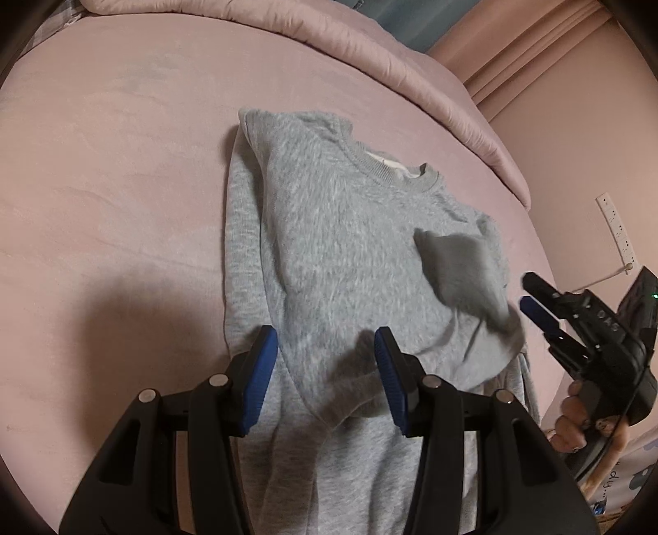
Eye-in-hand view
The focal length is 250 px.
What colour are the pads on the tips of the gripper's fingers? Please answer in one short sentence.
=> The pads are dark blue.
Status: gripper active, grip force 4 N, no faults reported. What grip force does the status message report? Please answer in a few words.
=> A grip force of 4 N
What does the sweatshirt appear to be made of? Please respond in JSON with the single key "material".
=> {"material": "fabric"}
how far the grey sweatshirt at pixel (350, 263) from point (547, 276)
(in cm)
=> 84cm.
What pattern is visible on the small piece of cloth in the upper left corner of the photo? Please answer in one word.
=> Checked
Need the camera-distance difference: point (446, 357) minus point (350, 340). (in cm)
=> 4cm.
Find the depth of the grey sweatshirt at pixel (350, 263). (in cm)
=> 14cm.
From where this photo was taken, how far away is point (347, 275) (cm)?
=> 14cm.
